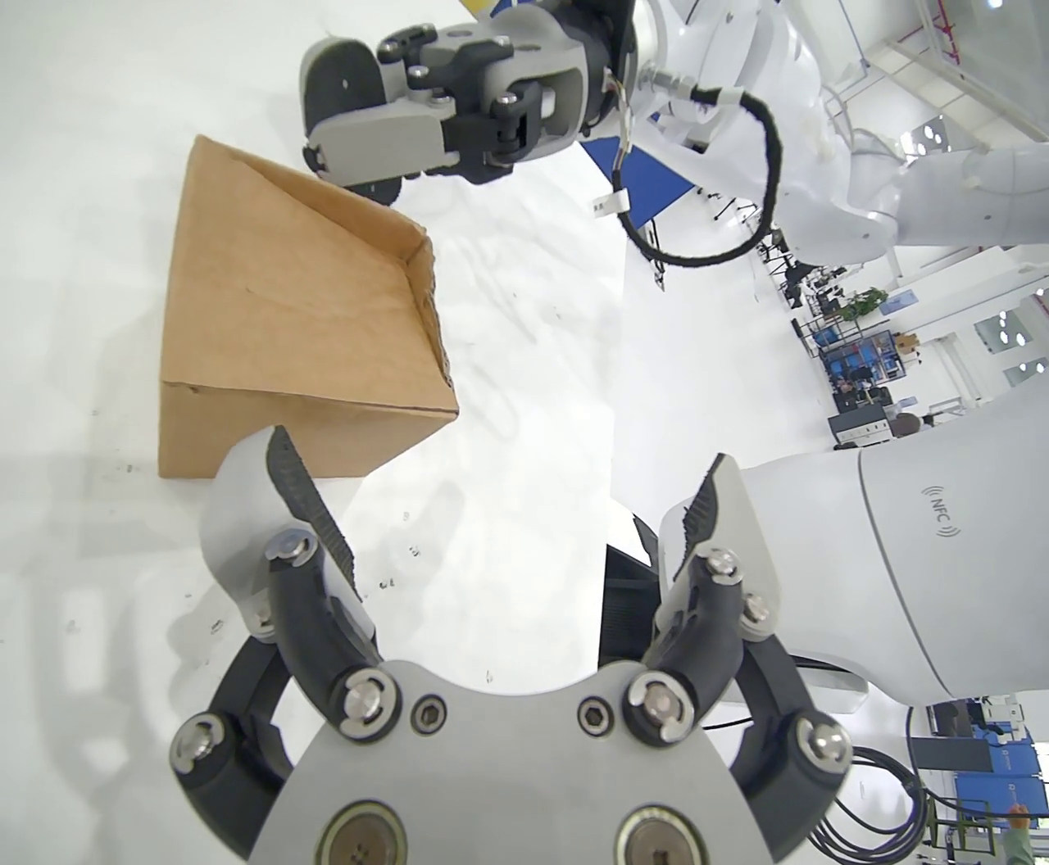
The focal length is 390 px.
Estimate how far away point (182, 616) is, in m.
0.13
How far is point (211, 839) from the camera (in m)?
0.11
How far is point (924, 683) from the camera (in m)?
0.26
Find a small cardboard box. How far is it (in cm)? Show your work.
Position in the image: (300, 316)
Endpoints: (166, 306), (436, 315)
Size in the image = sqrt((436 - 166)^2 + (315 - 306)^2) = 270 px
Actual size ≈ 8.0 cm
Depth = focal length * actual size / size in the image = 390 * 8.0 / 270 = 11.6 cm
